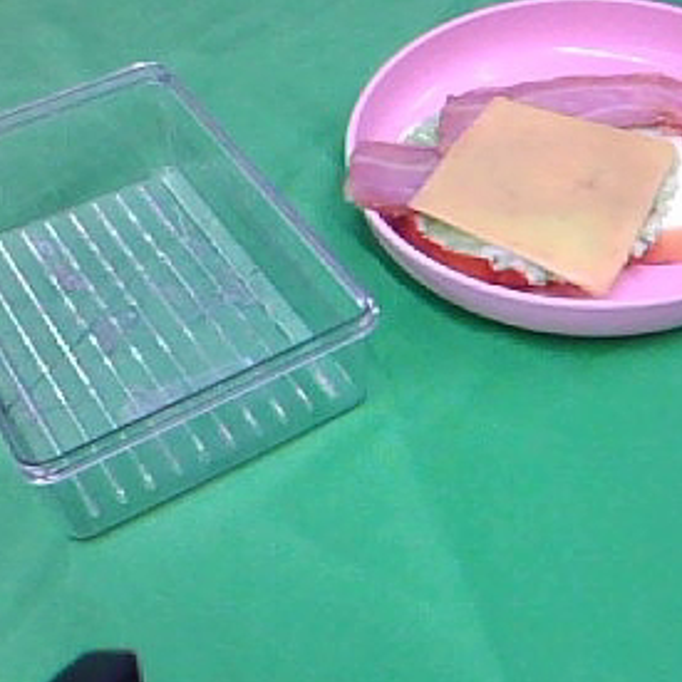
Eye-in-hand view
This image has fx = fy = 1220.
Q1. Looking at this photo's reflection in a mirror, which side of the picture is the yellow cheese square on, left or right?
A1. left

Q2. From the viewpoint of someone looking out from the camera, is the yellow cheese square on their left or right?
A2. right

